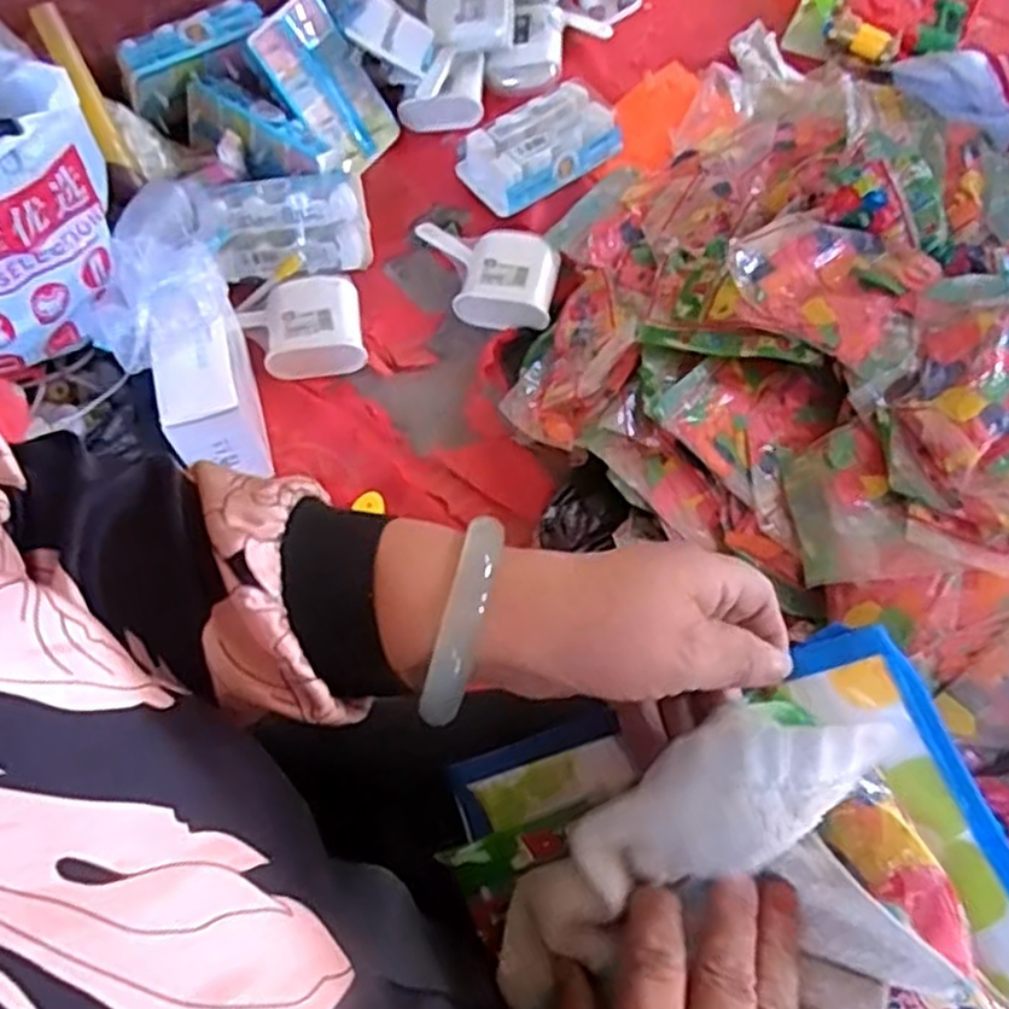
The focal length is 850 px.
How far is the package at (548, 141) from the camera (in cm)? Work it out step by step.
Endpoints: (467, 188), (609, 108)
Actual size ≈ 19.7 cm
Apparent size = sqrt((609 - 467)^2 + (188 - 108)^2) = 163 px
Distance = focal length * actual size / apparent size = 850 * 19.7 / 163 = 102.7 cm
